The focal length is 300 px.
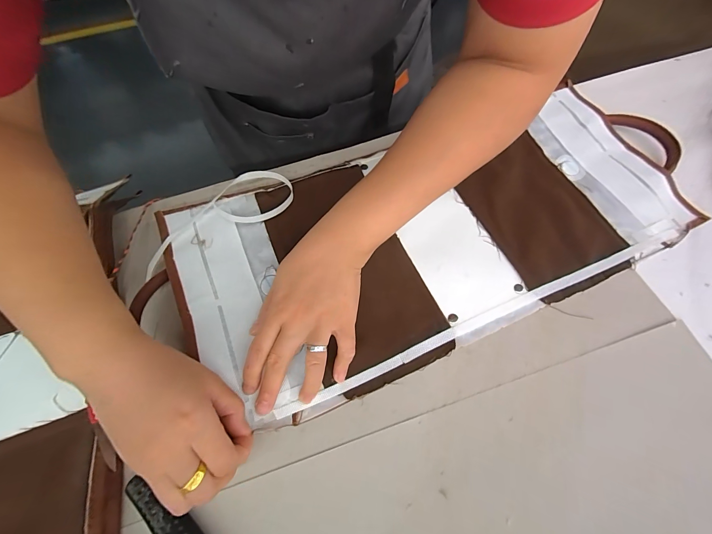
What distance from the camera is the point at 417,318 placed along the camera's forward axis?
27.8 centimetres

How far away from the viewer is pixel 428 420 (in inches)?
9.48

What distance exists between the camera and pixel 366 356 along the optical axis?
0.875 feet

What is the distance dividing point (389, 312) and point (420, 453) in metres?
0.114

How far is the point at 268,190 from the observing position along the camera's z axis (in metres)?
0.335

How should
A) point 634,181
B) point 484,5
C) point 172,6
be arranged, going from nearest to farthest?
point 172,6
point 484,5
point 634,181

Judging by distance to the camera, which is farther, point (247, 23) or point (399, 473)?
point (399, 473)

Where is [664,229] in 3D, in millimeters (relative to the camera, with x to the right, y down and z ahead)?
(322, -39, 316)

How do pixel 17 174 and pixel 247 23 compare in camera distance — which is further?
pixel 17 174

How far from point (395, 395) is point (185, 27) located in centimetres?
28.9

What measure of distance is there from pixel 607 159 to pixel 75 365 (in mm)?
535

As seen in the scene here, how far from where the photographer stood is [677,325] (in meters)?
0.274

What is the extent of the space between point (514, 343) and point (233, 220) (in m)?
0.292

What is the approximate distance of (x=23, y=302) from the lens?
18.9 centimetres

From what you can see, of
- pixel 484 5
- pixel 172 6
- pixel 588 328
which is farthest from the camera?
pixel 588 328

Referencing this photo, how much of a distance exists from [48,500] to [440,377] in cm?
29.7

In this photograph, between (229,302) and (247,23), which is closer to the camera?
(247,23)

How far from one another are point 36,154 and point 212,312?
0.170 m

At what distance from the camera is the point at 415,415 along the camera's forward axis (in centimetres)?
24.3

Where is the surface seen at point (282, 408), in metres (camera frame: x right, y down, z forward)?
(-0.060, 0.115, 0.248)

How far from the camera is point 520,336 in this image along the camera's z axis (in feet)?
0.898

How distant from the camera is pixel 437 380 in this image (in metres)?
0.256

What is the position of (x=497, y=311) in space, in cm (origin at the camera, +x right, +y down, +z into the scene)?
(13.2, 4.2, 28.2)
